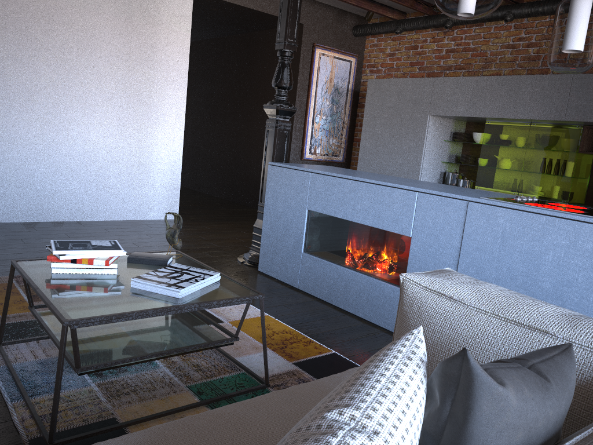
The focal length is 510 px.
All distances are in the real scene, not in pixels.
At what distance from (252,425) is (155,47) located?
15.9ft

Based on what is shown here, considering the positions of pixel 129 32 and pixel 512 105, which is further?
pixel 129 32

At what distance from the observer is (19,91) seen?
454 centimetres

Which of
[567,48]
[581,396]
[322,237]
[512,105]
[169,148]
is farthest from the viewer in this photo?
[169,148]

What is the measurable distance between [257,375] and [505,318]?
1.15 meters

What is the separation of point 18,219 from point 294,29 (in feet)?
9.97

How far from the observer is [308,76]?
21.4 ft

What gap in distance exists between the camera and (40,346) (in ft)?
7.45

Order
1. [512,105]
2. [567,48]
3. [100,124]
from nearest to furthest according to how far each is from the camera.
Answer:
[567,48], [512,105], [100,124]

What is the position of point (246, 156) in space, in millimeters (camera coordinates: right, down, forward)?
(-708, -988, 7345)

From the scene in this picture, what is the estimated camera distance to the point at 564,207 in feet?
8.00

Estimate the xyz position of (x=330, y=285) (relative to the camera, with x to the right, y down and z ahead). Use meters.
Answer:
(0.22, 0.38, 3.29)

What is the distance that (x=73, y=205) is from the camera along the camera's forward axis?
5.02 m

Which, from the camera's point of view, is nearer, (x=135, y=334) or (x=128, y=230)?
(x=135, y=334)

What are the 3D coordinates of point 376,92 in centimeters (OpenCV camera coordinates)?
(93, -154, 597)

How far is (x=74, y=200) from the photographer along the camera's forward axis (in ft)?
16.5

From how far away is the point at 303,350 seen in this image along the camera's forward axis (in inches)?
100.0

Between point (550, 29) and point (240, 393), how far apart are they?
16.1ft

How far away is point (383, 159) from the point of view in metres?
5.91

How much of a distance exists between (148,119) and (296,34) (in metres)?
2.10

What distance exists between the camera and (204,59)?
8.20 metres

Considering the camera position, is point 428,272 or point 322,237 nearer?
point 428,272

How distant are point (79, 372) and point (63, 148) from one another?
372 centimetres
